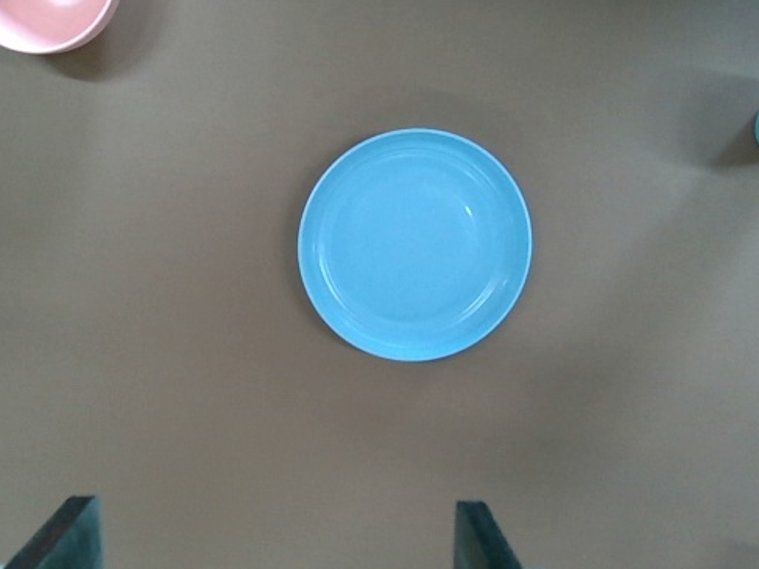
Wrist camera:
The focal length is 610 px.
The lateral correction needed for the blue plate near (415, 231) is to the right.
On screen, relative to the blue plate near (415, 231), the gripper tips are lower.
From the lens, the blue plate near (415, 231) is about 530mm away.
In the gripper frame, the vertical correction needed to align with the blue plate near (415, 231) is 73mm up.
